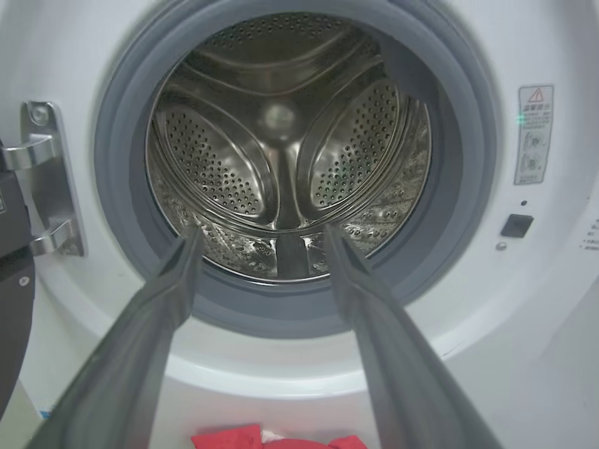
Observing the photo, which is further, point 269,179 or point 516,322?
point 269,179

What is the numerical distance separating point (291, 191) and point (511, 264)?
0.453m

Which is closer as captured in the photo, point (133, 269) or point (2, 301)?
point (2, 301)

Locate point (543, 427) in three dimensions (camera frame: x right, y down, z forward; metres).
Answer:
(0.497, 0.415, 0.657)

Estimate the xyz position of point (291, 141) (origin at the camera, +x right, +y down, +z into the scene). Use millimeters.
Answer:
(-19, -173, 638)

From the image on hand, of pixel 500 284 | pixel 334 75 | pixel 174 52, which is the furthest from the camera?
pixel 334 75

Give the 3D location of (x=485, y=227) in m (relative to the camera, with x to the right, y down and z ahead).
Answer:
(0.172, 0.003, 0.302)

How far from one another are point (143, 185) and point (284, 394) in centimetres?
29.5

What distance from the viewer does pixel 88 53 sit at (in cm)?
20.3

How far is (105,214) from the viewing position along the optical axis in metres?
0.264

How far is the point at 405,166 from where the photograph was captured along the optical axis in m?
0.642

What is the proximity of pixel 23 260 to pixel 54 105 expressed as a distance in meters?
0.127

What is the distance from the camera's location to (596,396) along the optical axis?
2.438ft

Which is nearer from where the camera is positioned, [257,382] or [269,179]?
[257,382]

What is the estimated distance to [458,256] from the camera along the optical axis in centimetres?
31.6

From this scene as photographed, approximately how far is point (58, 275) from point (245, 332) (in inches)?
8.03

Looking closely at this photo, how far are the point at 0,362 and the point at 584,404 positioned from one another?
105.1 cm

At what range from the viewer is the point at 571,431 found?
2.164 feet

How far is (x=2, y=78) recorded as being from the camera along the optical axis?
0.637 feet

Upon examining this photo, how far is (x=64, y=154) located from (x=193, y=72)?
15.31 inches

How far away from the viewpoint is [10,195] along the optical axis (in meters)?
0.197

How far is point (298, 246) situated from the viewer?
681 mm

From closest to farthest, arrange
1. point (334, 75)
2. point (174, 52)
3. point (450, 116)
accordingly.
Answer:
point (174, 52) < point (450, 116) < point (334, 75)
